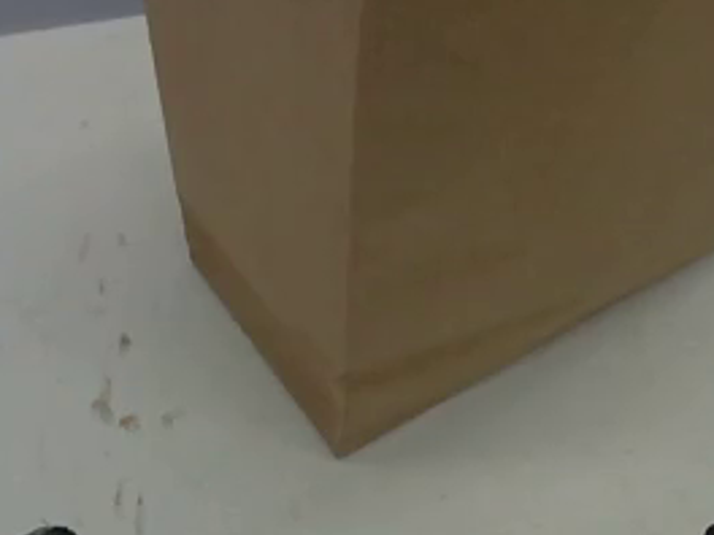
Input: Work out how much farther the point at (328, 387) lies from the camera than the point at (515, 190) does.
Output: 2.0 inches.
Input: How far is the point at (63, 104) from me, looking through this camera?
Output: 20.9 inches.
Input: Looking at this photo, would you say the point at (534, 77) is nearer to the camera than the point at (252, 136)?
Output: Yes.
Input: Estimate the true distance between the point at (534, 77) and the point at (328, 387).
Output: 5.5 inches.
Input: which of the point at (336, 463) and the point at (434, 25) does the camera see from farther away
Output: The point at (336, 463).
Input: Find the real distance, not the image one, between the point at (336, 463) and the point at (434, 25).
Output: 7.8 inches.
